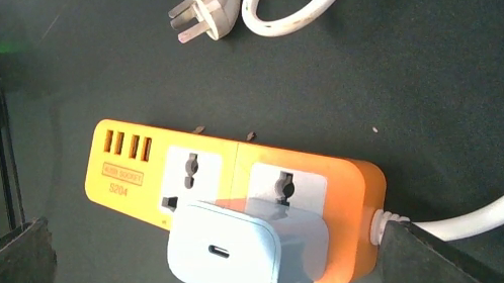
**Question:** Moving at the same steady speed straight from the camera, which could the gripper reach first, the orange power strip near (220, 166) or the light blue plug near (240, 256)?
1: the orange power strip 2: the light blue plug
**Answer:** 2

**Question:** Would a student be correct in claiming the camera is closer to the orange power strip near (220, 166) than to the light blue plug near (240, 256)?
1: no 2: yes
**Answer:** 1

